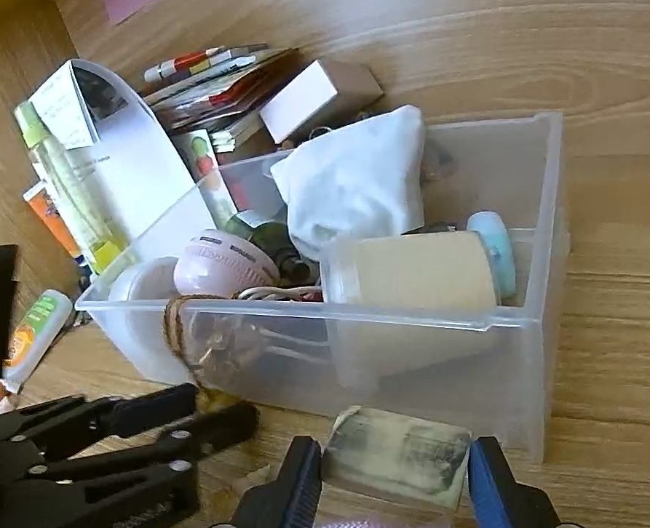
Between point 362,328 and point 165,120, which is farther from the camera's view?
point 165,120

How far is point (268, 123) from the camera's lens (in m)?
0.354

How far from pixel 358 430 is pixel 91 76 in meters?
0.324

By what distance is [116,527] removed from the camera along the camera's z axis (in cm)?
13.0

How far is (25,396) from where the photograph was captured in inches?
13.63

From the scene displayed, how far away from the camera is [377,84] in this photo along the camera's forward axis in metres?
0.367

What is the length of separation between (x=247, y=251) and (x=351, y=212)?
0.061 m

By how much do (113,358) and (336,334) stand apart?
254 millimetres

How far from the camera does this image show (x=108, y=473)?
0.151 meters

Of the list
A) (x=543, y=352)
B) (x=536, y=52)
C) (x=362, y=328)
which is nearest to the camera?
(x=543, y=352)

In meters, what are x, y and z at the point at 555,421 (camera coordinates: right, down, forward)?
(0.093, 0.062, 0.156)

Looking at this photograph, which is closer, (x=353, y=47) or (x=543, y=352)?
(x=543, y=352)

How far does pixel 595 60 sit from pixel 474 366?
11.21 inches

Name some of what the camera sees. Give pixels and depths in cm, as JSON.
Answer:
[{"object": "worn block", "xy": [398, 452], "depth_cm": 10.6}]

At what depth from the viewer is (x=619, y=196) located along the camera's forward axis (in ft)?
0.860

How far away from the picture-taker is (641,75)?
0.259 m

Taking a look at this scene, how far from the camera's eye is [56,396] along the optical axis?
1.058ft

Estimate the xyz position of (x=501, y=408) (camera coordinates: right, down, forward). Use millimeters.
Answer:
(60, 48, 139)
